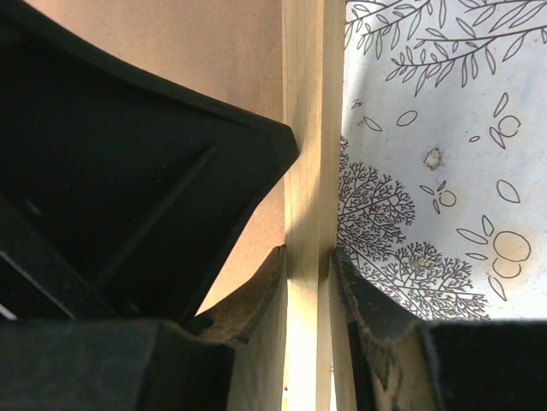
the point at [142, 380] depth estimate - 3.1 centimeters
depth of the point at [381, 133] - 12.4 centimeters
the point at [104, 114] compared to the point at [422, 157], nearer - the point at [104, 114]
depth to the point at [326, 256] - 13.5 centimeters
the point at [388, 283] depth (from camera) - 14.0 centimeters
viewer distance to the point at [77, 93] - 6.8 centimeters
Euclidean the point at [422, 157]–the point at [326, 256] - 4.8 centimeters
